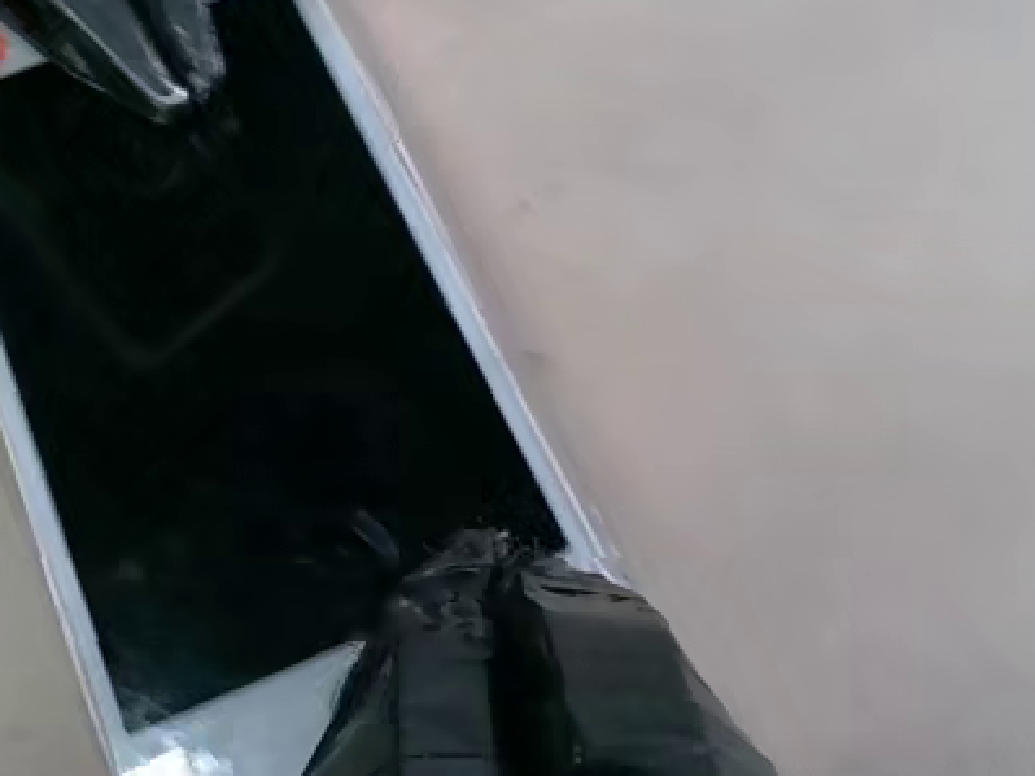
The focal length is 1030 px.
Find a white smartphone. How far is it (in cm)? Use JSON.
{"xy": [177, 289], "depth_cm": 13.3}
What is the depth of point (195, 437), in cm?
12.7
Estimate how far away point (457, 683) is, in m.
0.070
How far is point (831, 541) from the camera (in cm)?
12.5
